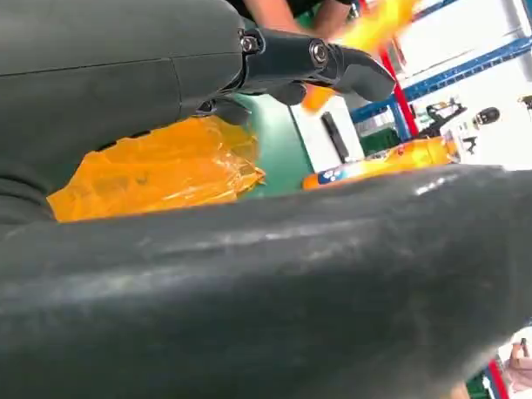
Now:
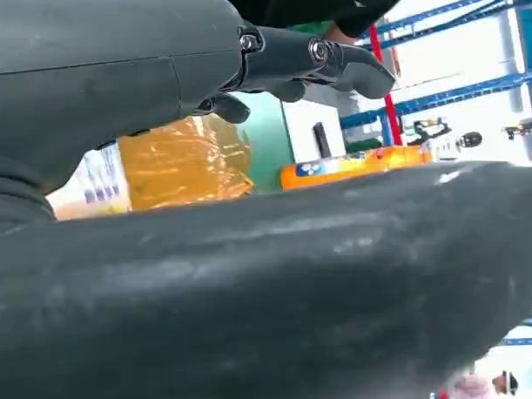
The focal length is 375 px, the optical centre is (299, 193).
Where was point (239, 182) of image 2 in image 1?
[249, 172]
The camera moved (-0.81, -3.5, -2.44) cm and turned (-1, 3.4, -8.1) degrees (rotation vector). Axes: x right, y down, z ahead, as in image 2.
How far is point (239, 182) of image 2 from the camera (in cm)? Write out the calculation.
In image 1: (249, 172)
Lens distortion: small
Corrected for the turn = (249, 172) rotated by (1, -3.4, 8.1) degrees = (230, 157)
Shift in y = 157 - 182 = -25 px
Pixels from centre = 157 - 193 = -36 px
Depth = (focal length * move down - pixels from centre * move ahead) / shift = (375 * (-3.5) - (-36) * (-2.44)) / (-25) = (-1312.5 - 87.84) / (-25) = -1400.34 / (-25) = 56.0 cm
